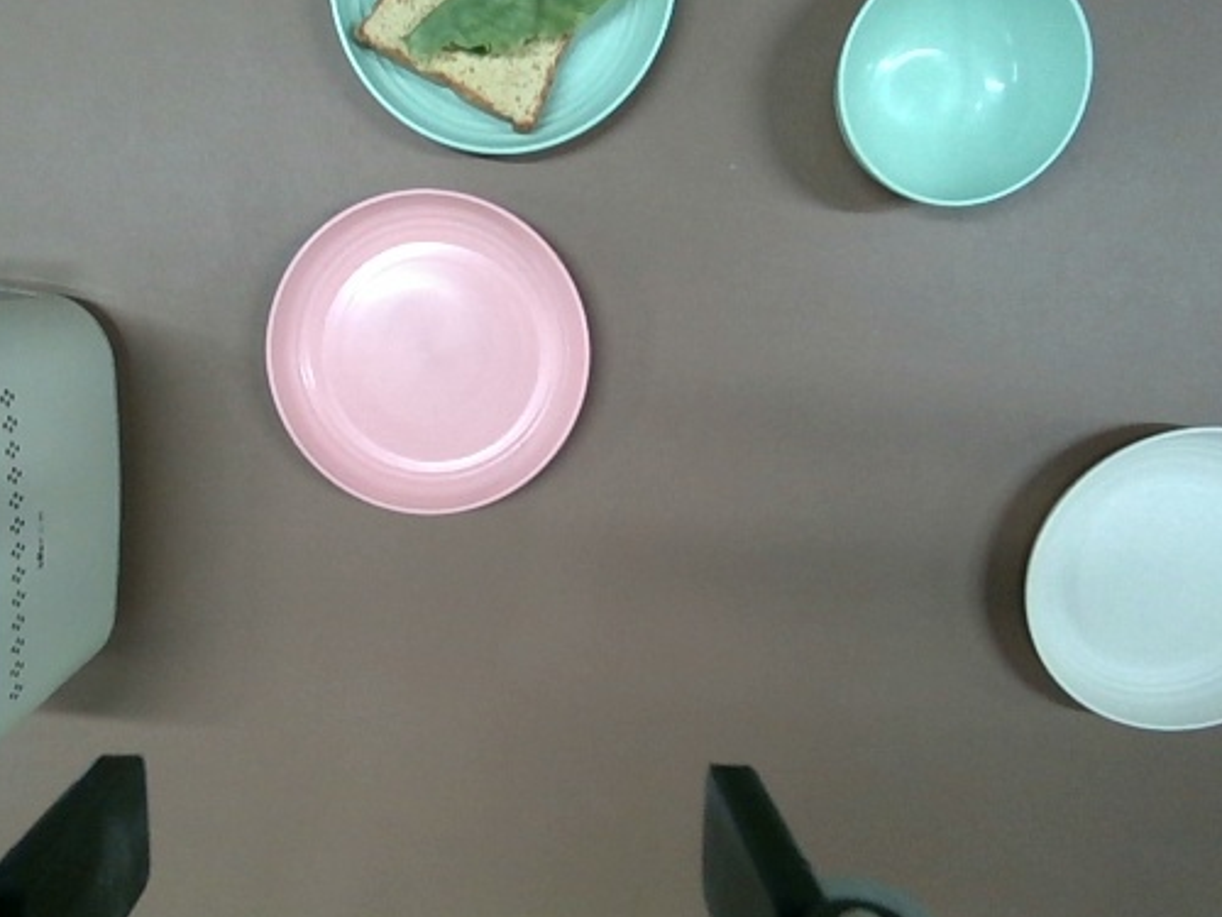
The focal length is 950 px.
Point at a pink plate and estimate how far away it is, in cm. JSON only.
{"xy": [426, 326], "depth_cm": 59.6}
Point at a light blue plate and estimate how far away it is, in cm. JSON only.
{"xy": [612, 55], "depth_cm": 55.2}
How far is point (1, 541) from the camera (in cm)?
47.1
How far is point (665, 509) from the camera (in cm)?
61.2
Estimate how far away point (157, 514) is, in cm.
62.6
